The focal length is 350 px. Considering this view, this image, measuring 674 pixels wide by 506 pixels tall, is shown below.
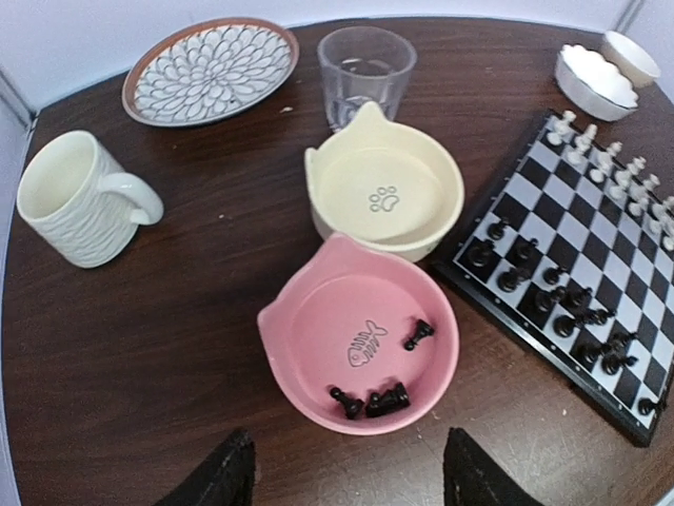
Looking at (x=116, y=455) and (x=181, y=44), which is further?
(x=181, y=44)

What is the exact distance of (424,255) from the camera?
28.3cm

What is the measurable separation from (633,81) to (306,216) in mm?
568

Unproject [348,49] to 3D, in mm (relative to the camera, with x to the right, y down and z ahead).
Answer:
(1, -204, 297)

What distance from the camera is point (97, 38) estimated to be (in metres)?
0.342

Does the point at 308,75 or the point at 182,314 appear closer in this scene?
the point at 182,314

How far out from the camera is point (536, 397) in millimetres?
252

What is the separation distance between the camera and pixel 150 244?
0.289 meters

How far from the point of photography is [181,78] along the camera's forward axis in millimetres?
362

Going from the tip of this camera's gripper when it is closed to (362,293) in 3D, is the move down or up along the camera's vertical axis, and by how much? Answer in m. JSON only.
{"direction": "up", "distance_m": 0.030}

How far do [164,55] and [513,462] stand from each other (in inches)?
22.62

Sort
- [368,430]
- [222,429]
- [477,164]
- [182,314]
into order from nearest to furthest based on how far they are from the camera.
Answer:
[368,430] < [222,429] < [182,314] < [477,164]

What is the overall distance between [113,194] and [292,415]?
0.746 ft

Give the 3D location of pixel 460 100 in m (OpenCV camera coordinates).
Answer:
(0.134, -0.192, 0.374)

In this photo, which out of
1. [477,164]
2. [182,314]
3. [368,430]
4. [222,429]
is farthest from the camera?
[477,164]

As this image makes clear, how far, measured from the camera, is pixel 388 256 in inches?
9.90

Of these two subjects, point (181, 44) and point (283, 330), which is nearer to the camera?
point (283, 330)

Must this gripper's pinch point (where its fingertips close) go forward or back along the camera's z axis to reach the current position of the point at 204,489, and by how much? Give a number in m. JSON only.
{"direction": "back", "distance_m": 0.033}

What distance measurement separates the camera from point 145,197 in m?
0.246

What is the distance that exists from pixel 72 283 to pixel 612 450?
1.745 ft

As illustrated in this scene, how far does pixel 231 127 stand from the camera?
343mm

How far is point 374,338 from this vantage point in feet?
0.844

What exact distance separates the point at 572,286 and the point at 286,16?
0.501 metres

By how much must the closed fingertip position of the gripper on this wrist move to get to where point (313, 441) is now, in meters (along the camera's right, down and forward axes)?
(-0.026, 0.077, 0.143)

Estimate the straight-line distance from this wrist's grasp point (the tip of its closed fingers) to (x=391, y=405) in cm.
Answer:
14.7

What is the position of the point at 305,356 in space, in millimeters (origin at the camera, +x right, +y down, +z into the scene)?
(-30, 68, 250)

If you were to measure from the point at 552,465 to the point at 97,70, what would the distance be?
0.730 metres
